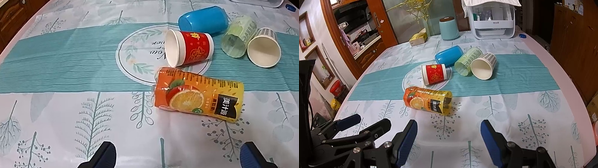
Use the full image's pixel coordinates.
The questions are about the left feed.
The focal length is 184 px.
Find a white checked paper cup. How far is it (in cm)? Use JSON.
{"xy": [263, 47], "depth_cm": 33.9}
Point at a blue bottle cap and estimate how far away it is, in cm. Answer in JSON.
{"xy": [291, 8], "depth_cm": 59.7}
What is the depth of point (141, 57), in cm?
36.0
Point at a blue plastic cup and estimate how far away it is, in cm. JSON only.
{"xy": [204, 20], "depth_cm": 37.3}
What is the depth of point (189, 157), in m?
0.243
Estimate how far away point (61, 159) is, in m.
0.225
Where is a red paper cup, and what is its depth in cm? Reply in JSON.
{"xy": [189, 48], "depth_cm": 30.7}
